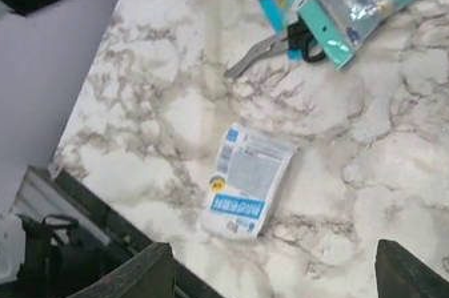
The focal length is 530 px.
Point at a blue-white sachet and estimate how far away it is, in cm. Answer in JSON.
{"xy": [249, 178], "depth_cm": 49.1}
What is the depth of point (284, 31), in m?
0.511
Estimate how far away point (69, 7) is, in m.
0.776
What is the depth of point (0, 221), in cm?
48.5
